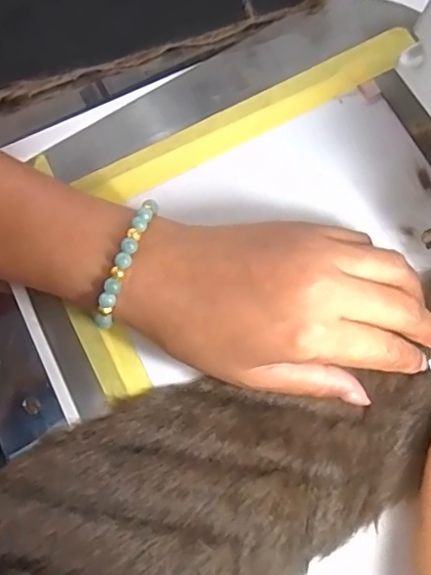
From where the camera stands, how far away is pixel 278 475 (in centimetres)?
27.1

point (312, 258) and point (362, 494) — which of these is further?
point (362, 494)

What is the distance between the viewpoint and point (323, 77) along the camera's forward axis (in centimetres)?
32.8

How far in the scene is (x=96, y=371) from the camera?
0.948 feet

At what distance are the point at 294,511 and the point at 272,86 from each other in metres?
0.235

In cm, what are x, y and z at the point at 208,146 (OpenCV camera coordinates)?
(-0.4, -8.4, 31.6)

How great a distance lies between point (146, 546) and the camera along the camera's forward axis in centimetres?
25.9

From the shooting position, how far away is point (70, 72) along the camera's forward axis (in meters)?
0.312

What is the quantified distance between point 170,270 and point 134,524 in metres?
0.120

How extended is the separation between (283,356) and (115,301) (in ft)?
0.258

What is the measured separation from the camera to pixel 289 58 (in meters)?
0.328

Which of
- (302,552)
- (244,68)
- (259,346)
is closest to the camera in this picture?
(259,346)

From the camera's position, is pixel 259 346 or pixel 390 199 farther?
pixel 390 199

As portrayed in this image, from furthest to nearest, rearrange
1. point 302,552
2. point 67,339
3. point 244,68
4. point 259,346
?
1. point 244,68
2. point 67,339
3. point 302,552
4. point 259,346

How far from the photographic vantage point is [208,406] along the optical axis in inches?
10.79

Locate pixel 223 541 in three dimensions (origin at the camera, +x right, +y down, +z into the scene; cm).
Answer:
(0.3, 11.7, 26.3)

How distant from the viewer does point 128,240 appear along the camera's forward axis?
0.244 metres

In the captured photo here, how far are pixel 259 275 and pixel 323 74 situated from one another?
16.3cm

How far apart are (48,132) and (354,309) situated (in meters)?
0.203

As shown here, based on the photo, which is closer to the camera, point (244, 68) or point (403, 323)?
point (403, 323)

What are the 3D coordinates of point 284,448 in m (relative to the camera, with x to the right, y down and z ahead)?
(0.034, 0.077, 0.273)

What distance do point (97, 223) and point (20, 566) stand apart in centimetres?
16.2

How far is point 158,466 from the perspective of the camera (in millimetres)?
265
